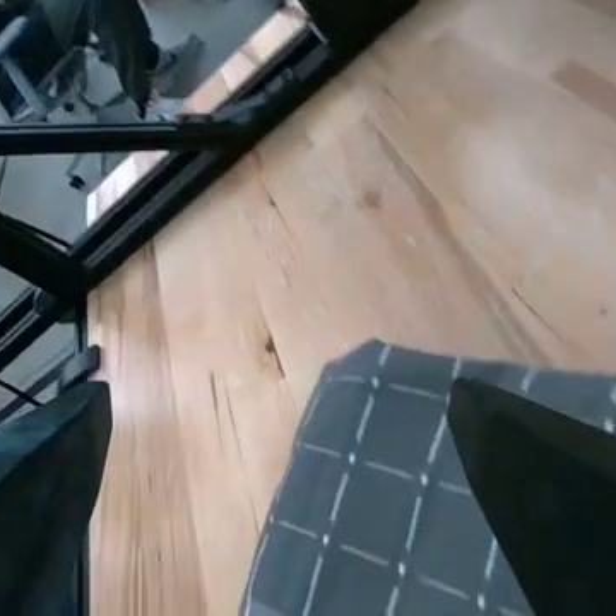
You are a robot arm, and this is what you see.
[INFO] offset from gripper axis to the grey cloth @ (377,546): 4.6cm right, 11.0cm down
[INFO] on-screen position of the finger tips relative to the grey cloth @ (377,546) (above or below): above
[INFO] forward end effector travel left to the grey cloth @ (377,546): 7.7cm
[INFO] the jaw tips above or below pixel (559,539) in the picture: above
